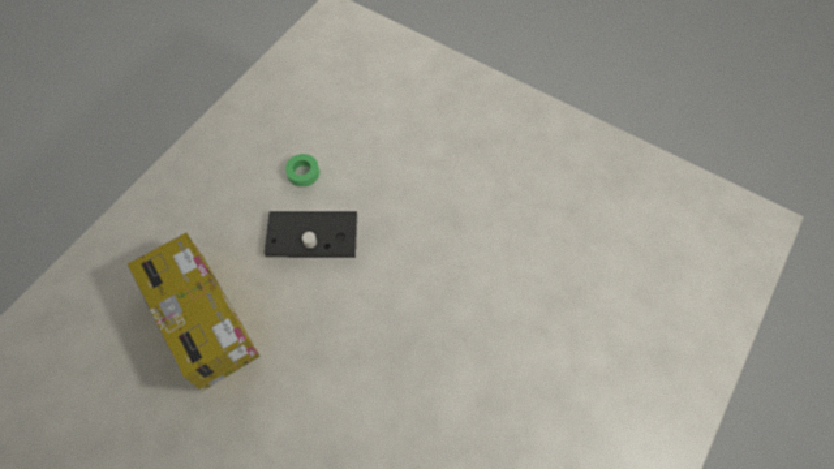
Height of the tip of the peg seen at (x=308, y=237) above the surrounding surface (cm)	1.7
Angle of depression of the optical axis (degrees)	63
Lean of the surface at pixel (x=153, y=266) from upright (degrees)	90
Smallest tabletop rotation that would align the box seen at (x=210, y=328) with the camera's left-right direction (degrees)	56
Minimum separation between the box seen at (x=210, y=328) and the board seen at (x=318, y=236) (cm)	8.5
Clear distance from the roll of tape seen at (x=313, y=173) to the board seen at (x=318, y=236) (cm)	5.7
